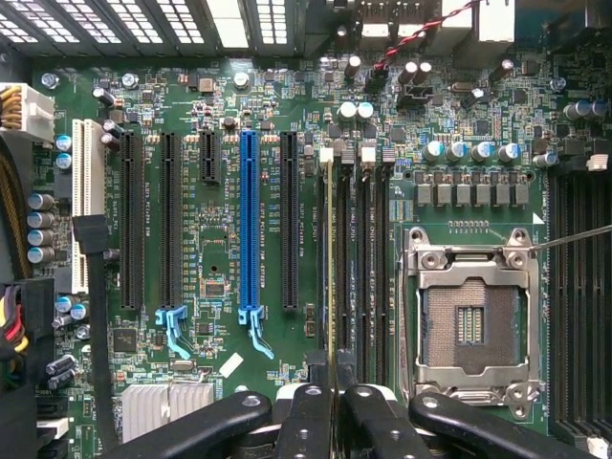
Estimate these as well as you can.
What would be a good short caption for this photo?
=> Robot gripper over a computer motherboard
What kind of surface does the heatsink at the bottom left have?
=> Parallel ridges or fins
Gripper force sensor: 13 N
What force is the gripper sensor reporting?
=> 13 N
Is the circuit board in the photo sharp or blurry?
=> Sharp
please estimate depth for the open processor socket at <473, 324>
(in centimetres) Number only.
=> 19.9
Need depth of the surface at <87, 135> from the camera. (in centimetres) Number only.
=> 18.5
